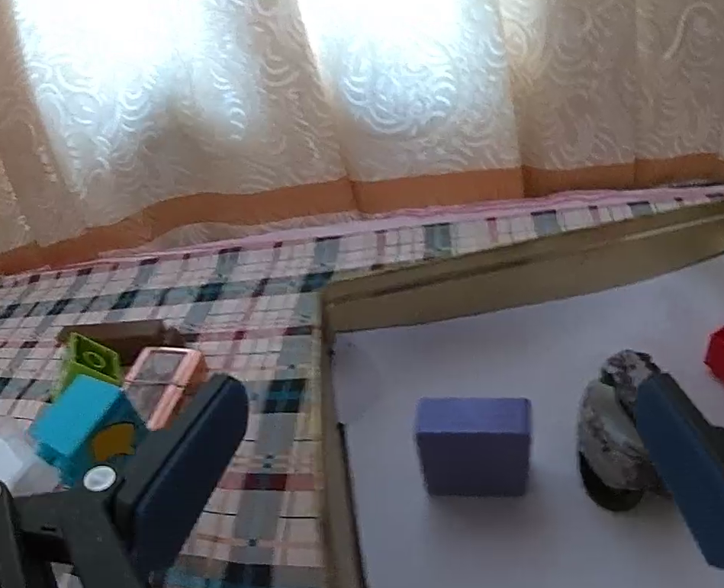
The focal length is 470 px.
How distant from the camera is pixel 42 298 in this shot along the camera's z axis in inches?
15.22

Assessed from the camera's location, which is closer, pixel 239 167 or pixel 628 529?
pixel 628 529

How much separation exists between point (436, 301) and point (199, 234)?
0.276 meters

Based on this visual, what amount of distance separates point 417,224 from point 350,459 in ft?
0.709

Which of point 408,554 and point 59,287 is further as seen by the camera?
point 59,287

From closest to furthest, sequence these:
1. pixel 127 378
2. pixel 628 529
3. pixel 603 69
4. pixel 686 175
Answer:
pixel 628 529, pixel 127 378, pixel 603 69, pixel 686 175

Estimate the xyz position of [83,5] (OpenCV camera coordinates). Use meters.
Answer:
(-0.257, -0.235, 0.296)

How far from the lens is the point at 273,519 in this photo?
0.585 feet

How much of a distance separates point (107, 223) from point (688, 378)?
47.5 centimetres

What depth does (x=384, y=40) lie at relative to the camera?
302 mm

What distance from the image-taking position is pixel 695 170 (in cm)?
34.2

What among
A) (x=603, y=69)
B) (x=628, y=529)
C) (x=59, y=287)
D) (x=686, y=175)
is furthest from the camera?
(x=59, y=287)

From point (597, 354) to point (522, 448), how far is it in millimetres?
91

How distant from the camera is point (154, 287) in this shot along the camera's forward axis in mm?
362

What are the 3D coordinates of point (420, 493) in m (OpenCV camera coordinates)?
(0.021, 0.080, 0.173)

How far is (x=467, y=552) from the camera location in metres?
0.147

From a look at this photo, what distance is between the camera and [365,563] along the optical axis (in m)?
0.151

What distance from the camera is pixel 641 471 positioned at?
129mm

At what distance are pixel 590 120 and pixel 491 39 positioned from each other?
110mm

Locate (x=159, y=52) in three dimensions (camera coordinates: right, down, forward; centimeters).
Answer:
(-18.9, -20.4, 34.6)

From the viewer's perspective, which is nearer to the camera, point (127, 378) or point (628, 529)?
point (628, 529)

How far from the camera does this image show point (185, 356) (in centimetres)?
25.6

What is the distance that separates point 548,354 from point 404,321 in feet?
0.249
